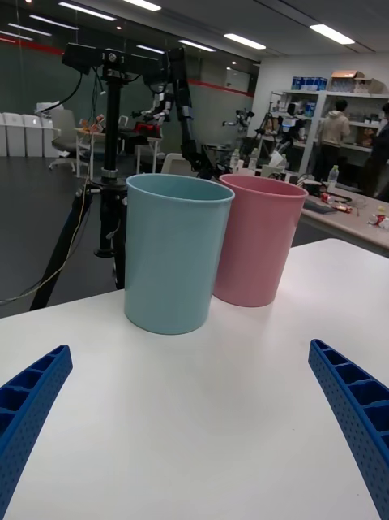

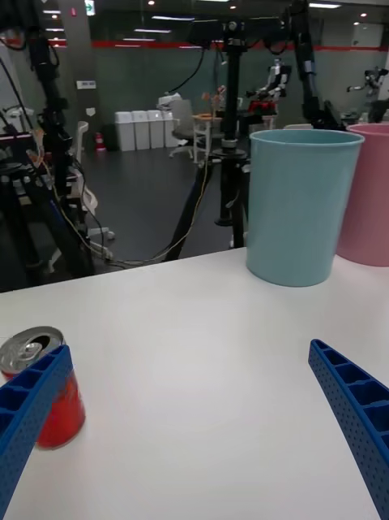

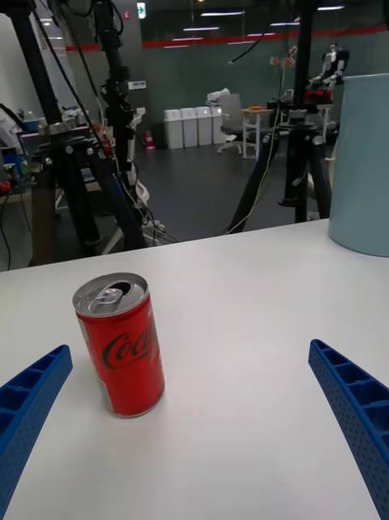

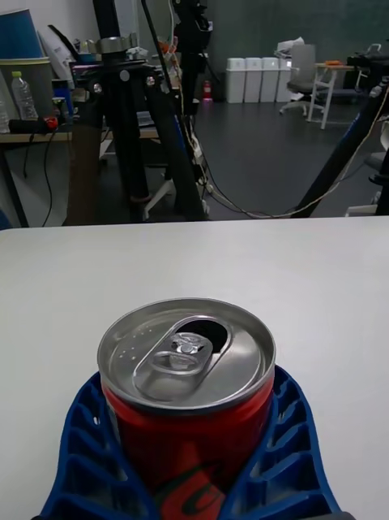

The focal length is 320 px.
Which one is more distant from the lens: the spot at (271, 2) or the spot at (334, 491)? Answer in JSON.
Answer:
{"result": "spot at (271, 2)"}
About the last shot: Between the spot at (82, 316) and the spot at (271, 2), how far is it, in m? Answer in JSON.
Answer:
{"result_m": 6.93}
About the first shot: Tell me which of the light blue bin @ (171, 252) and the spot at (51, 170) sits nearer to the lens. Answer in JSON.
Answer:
{"result": "light blue bin @ (171, 252)"}
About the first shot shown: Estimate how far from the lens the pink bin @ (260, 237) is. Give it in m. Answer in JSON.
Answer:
{"result_m": 0.55}
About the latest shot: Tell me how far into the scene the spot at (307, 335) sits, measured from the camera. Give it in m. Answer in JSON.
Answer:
{"result_m": 0.23}
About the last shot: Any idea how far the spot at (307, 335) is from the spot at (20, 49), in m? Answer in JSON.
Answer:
{"result_m": 1.64}
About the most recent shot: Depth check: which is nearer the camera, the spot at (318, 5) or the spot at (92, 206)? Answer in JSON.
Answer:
{"result": "spot at (92, 206)"}
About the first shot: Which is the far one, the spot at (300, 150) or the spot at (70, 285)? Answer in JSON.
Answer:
{"result": "spot at (300, 150)"}
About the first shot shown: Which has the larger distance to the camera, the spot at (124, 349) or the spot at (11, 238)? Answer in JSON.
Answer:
{"result": "spot at (11, 238)"}
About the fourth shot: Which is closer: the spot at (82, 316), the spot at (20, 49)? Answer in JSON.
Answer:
{"result": "spot at (82, 316)"}
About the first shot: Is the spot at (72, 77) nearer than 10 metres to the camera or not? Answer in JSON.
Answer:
{"result": true}
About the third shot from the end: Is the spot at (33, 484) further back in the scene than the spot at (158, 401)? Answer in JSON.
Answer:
{"result": false}
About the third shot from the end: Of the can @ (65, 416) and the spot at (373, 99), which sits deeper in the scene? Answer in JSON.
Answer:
{"result": "spot at (373, 99)"}
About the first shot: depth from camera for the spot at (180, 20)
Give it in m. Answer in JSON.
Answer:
{"result_m": 6.13}
